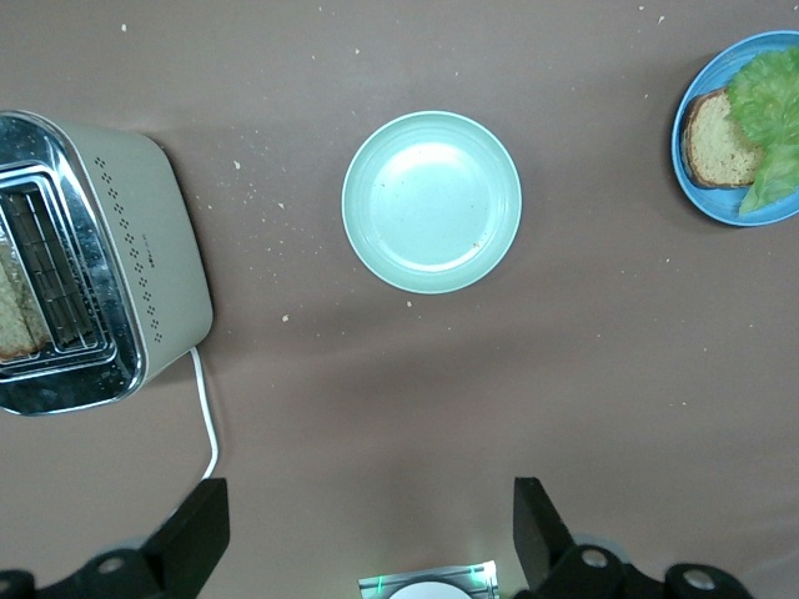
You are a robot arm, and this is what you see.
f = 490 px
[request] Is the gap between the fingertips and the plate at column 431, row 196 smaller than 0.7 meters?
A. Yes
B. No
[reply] A.
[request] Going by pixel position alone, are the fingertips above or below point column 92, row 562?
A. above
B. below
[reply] A.
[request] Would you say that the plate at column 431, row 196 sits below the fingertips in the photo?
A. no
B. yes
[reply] A.
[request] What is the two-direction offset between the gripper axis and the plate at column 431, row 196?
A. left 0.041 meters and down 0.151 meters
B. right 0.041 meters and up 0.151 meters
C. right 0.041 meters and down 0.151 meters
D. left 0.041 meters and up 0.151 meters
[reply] B.
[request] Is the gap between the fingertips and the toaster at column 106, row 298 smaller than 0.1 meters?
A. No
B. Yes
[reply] A.
